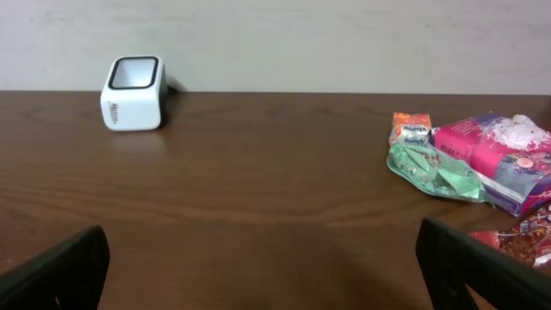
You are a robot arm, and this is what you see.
Input: Are my fingertips within 600 millimetres of the green packet at [442, 176]?
Output: Yes
Input: Are my fingertips within 600 millimetres of the orange patterned packet at [411, 125]?
Output: Yes
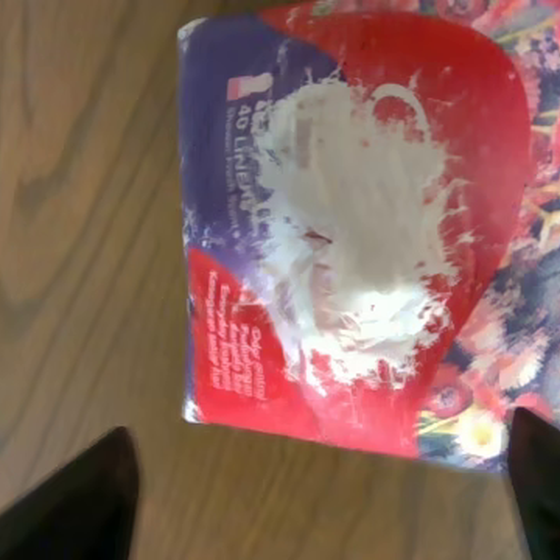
Input: Are my fingertips within 39 millimetres of the packet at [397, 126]?
Output: No
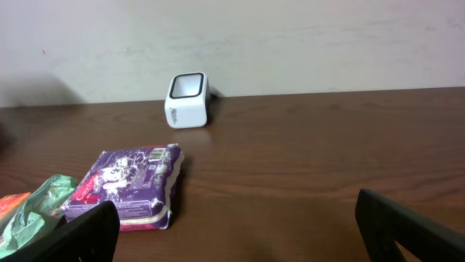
Input: Are my fingertips within 100 millimetres of the purple pack?
Output: No
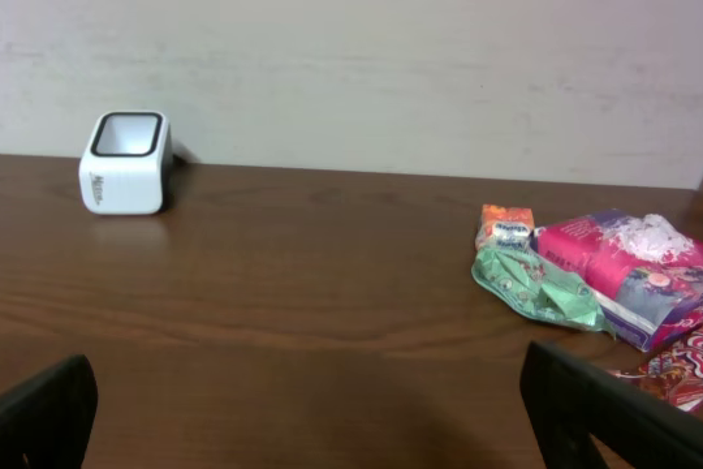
Input: Are my fingertips within 800 millimetres of the green packet at [544, 292]?
Output: Yes
